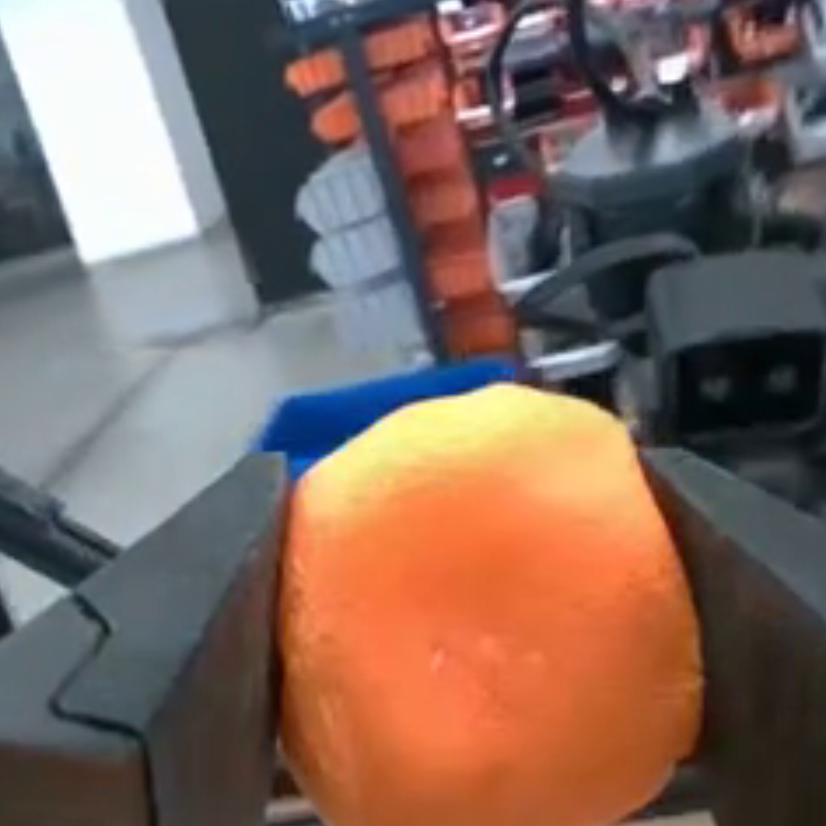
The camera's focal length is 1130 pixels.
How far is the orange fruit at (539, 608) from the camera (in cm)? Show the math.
True size ≈ 3.4 cm
Opposite edges: (283, 683), (680, 567)
Size in pixels = √((680 − 283)² + (683 − 567)²) = 414 px
Distance = focal length × true size ÷ size in pixels = 1130 × 3.4 ÷ 414 = 9.3 cm
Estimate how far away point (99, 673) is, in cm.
6.3
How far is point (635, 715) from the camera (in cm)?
8.8
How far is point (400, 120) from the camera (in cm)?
253.9
